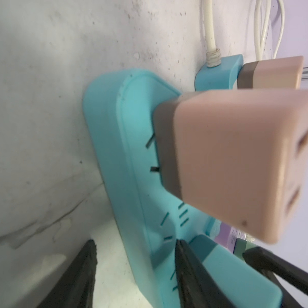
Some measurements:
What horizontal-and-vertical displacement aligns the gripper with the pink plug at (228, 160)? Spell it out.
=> Right three centimetres, then up six centimetres
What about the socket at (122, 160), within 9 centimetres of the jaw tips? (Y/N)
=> Y
